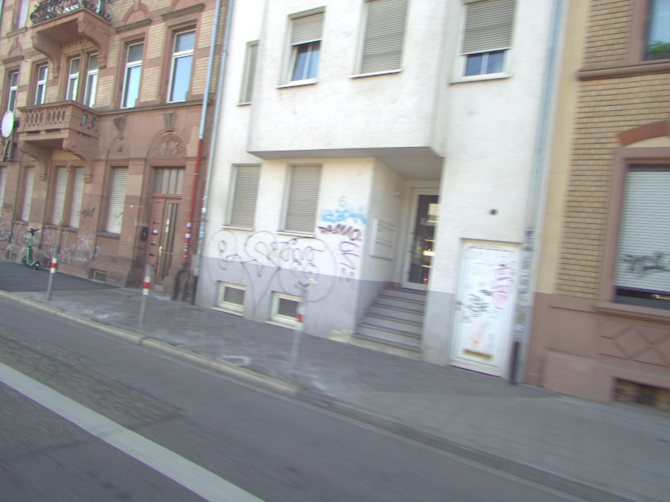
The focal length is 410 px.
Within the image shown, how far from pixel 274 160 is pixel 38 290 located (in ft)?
20.3

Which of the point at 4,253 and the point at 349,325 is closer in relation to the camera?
the point at 349,325

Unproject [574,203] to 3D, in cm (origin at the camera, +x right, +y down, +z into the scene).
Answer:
(354, -67, 623)

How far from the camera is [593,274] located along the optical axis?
6028 millimetres

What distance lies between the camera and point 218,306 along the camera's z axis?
9639 millimetres

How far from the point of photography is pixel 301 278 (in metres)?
8.42

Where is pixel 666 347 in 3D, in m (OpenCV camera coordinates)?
(4.38, 1.23, 5.54)

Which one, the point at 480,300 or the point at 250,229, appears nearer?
the point at 480,300

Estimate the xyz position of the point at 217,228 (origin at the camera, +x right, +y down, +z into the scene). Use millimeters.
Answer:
(-2794, -512, 9756)

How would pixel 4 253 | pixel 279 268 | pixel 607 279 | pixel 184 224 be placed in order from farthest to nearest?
1. pixel 4 253
2. pixel 184 224
3. pixel 279 268
4. pixel 607 279

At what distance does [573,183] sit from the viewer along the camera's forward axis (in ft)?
20.5

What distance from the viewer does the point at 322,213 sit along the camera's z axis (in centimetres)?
832

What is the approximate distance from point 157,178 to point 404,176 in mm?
7037

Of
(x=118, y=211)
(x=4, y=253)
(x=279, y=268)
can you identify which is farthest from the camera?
(x=4, y=253)

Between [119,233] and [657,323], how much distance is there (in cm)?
1257

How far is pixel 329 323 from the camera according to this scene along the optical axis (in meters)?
8.01

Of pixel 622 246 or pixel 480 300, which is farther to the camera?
pixel 480 300

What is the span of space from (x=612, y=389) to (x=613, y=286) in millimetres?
1362

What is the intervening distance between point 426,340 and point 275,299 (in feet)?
11.2

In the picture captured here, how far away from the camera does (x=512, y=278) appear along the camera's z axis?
6682mm

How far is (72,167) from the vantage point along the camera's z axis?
13.2 m

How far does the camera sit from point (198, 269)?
9.80 meters

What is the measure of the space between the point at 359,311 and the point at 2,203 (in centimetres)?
1582
